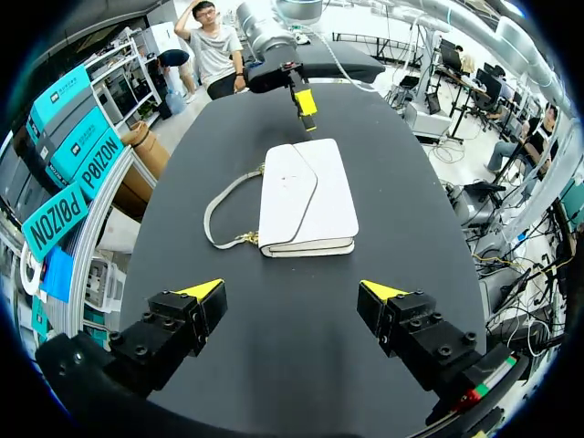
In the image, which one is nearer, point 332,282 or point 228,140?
point 332,282

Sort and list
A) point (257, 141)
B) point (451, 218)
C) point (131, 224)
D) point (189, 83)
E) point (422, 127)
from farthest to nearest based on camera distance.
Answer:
1. point (189, 83)
2. point (422, 127)
3. point (131, 224)
4. point (257, 141)
5. point (451, 218)

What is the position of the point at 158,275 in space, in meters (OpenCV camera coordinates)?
(-0.251, 0.109, 0.290)

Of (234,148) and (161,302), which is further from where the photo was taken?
(234,148)

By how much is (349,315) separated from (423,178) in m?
0.314

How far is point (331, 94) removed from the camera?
557 mm

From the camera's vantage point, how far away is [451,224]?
0.275 m

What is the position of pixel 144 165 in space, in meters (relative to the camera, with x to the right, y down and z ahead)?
(-0.805, -0.283, 0.806)

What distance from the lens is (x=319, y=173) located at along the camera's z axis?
0.941ft

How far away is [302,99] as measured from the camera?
27.3 cm

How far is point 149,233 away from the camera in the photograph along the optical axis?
34.3cm

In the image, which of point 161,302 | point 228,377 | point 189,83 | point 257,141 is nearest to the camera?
point 161,302

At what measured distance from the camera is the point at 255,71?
29.3 centimetres

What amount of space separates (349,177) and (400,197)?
0.104 meters

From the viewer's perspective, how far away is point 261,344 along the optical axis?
222 millimetres

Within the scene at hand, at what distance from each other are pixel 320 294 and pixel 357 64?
1.176 meters

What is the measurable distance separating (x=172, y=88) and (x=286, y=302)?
3908mm

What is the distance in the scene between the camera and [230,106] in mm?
596

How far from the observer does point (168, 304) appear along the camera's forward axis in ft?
0.207

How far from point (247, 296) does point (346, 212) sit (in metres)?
0.183

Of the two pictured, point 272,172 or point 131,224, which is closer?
point 272,172

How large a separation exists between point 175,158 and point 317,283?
0.504 m

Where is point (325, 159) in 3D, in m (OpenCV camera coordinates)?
(0.055, -0.095, 0.304)
